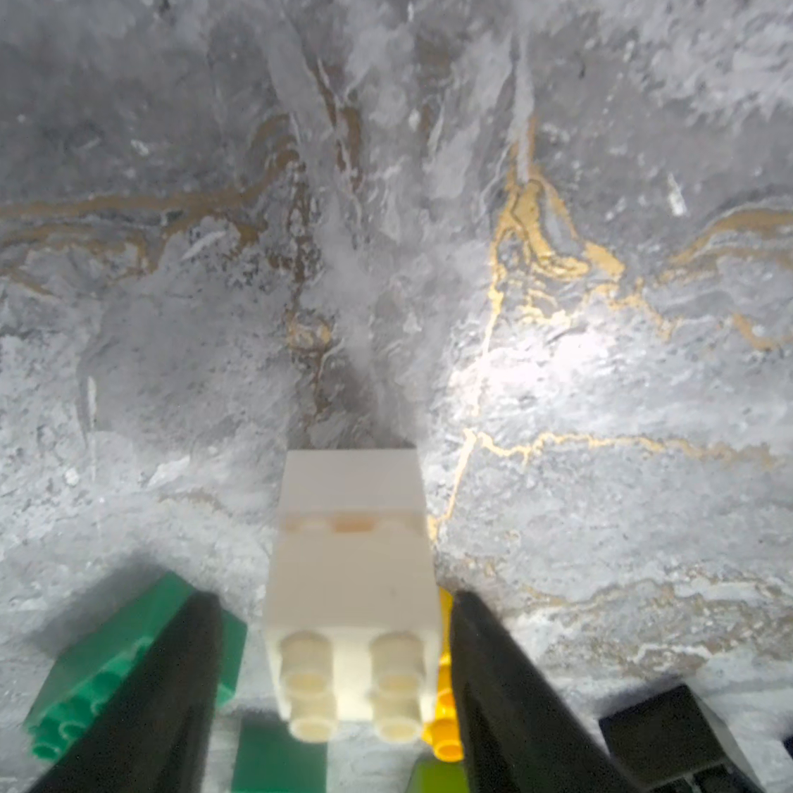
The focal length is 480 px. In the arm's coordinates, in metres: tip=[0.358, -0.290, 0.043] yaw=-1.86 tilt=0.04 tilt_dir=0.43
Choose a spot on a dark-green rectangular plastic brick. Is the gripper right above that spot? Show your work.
Dark-green rectangular plastic brick: at (94, 667)
Where the gripper would land: (337, 627)
Gap right in the image ≈ -0.066 m
Gap up in the image ≈ -0.041 m
Image right, in the arm's axes = (cos(yaw), sin(yaw)) = (cos(-1.86), sin(-1.86)) = (-0.285, -0.958)
Image up, in the arm's axes = (-sin(yaw), cos(yaw)) = (0.958, -0.285)
Move = gap right × image right + gap up × image up = -0.066 × (-0.285, -0.958) + (-0.041) × (0.958, -0.285) = (-0.020, 0.075) m
Goal = tip + move = (0.358, -0.290) + (-0.020, 0.075) = (0.338, -0.215) m
Distance to move = √((-0.020)² + 0.075²) = 0.078 m
Lined up (within 0.02 m)? 0.078 ≥ 0.02, so no
